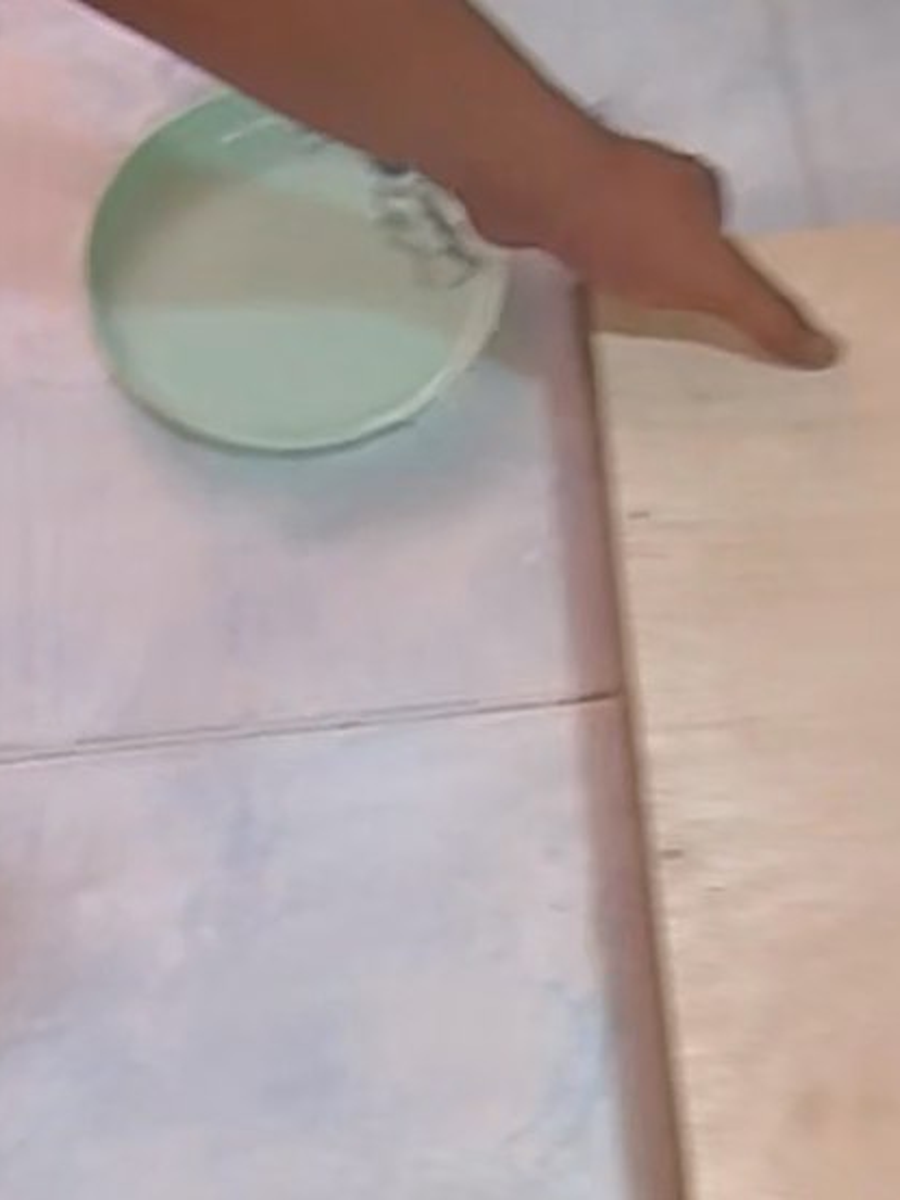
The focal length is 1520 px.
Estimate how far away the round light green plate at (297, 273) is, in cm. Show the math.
Edges: (102, 193), (475, 361)
Physical size ≈ 17.9 cm
Size in the image = sqrt((475 - 102)^2 + (361 - 193)^2) = 409 px
Depth = focal length * physical size / size in the image = 1520 * 17.9 / 409 = 66.5 cm
